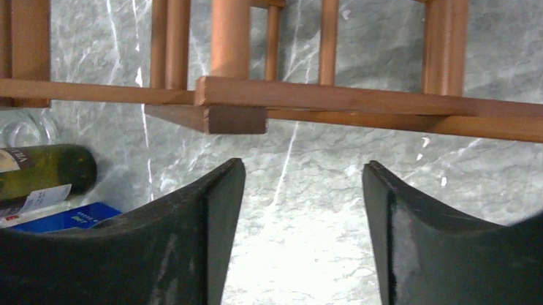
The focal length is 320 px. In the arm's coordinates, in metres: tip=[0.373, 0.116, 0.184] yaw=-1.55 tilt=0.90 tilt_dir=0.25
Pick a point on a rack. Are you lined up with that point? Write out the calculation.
Rack: pixel (231, 104)
Going straight down, the gripper lands at: (358, 145)
Gap right in the picture ≈ -0.009 m
Gap up in the picture ≈ 0.027 m
Picture right, in the arm's axes = (cos(yaw), sin(yaw)) = (cos(-1.55), sin(-1.55)) = (0.021, -1.000)
Picture up, in the arm's axes = (-sin(yaw), cos(yaw)) = (1.000, 0.021)
Move = gap right × picture right + gap up × picture up = -0.009 × (0.021, -1.000) + 0.027 × (1.000, 0.021) = (0.027, 0.010) m
Goal = tip + move = (0.373, 0.116) + (0.027, 0.010) = (0.400, 0.126) m
Distance to move = √(0.027² + 0.010²) = 0.029 m
Lined up (within 0.02 m)? 0.029 ≥ 0.02, so no
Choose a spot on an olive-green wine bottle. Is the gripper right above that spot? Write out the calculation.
Olive-green wine bottle: pixel (48, 173)
Going straight down, the gripper lands at: (358, 145)
Gap right in the picture ≈ -0.341 m
Gap up in the picture ≈ -0.034 m
Picture right, in the arm's axes = (cos(yaw), sin(yaw)) = (cos(-1.55), sin(-1.55)) = (0.021, -1.000)
Picture up, in the arm's axes = (-sin(yaw), cos(yaw)) = (1.000, 0.021)
Move = gap right × picture right + gap up × picture up = -0.341 × (0.021, -1.000) + (-0.034) × (1.000, 0.021) = (-0.041, 0.340) m
Goal = tip + move = (0.373, 0.116) + (-0.041, 0.340) = (0.332, 0.456) m
Distance to move = √((-0.041)² + 0.340²) = 0.342 m
Lined up (within 0.02 m)? 0.342 ≥ 0.02, so no
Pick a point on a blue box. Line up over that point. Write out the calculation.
Blue box: pixel (85, 216)
Going straight down, the gripper lands at: (358, 145)
Gap right in the picture ≈ -0.317 m
Gap up in the picture ≈ -0.086 m
Picture right, in the arm's axes = (cos(yaw), sin(yaw)) = (cos(-1.55), sin(-1.55)) = (0.021, -1.000)
Picture up, in the arm's axes = (-sin(yaw), cos(yaw)) = (1.000, 0.021)
Move = gap right × picture right + gap up × picture up = -0.317 × (0.021, -1.000) + (-0.086) × (1.000, 0.021) = (-0.093, 0.315) m
Goal = tip + move = (0.373, 0.116) + (-0.093, 0.315) = (0.280, 0.431) m
Distance to move = √((-0.093)² + 0.315²) = 0.328 m
Lined up already (within 0.02 m)? 0.328 ≥ 0.02, so no
